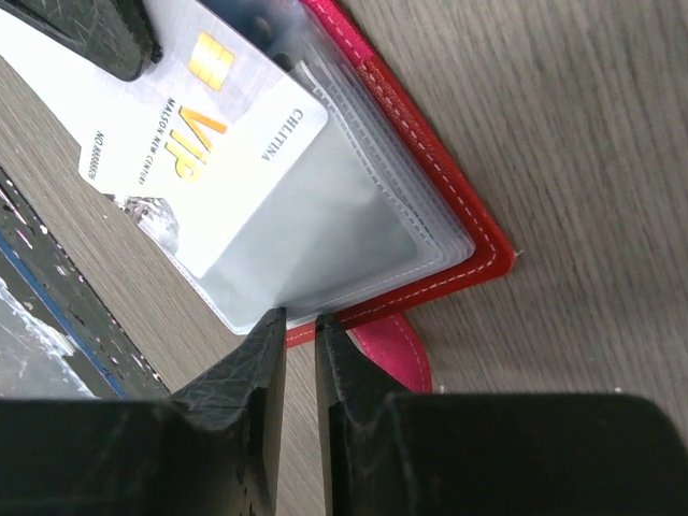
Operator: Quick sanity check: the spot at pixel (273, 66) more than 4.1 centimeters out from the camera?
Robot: yes
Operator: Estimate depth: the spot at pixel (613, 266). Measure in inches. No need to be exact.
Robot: 4
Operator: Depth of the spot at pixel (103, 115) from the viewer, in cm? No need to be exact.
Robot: 13
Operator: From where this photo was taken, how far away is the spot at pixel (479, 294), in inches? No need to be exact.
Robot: 5
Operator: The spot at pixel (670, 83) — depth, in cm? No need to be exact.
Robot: 8
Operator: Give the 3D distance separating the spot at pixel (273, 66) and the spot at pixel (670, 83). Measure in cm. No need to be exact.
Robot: 7
